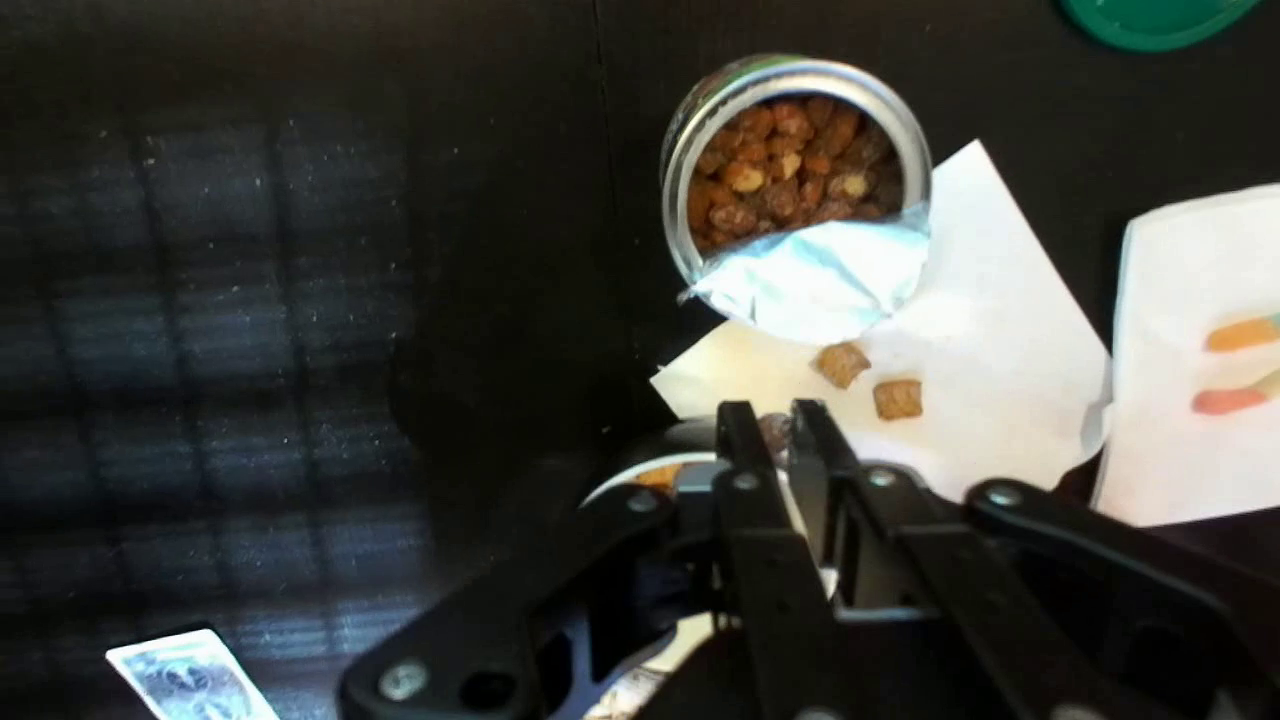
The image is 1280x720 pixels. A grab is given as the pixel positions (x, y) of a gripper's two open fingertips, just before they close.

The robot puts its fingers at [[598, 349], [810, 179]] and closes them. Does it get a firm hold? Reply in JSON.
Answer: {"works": false, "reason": "slips"}

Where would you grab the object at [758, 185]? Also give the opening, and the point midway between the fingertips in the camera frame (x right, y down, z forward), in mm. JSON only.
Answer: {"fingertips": [[601, 170], [785, 357]], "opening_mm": 89, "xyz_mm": [18, -32, 241]}

